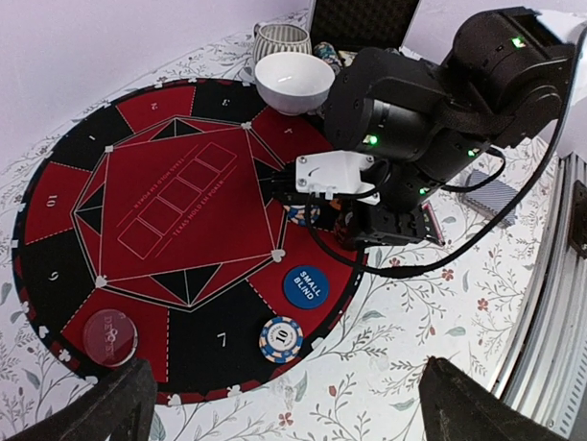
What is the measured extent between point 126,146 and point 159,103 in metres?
0.101

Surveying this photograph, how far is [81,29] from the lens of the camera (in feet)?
1.162

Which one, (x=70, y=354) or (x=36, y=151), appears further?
(x=36, y=151)

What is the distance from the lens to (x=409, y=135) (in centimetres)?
19.2

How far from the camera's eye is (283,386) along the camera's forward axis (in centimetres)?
29.0

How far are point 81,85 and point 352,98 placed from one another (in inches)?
18.18

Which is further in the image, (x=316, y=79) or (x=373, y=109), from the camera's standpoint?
(x=316, y=79)

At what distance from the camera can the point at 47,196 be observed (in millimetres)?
360

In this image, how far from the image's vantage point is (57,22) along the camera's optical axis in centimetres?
31.6

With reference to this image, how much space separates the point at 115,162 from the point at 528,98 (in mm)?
460

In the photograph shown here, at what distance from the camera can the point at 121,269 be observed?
1.076 ft

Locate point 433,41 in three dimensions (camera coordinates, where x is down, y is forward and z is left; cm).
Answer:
(-42.7, 65.9, -33.8)

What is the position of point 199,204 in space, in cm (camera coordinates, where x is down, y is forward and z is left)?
(-1.9, 38.3, 11.3)

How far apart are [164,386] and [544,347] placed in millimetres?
469

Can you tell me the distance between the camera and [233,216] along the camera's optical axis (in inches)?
14.96

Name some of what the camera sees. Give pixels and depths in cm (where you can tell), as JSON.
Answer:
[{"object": "white bowl", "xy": [292, 80], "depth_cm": 48.0}, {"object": "ribbed cup", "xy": [280, 38]}, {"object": "clear round disc", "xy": [111, 336]}]

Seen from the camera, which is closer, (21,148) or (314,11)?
(21,148)

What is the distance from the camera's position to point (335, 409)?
11.15 inches
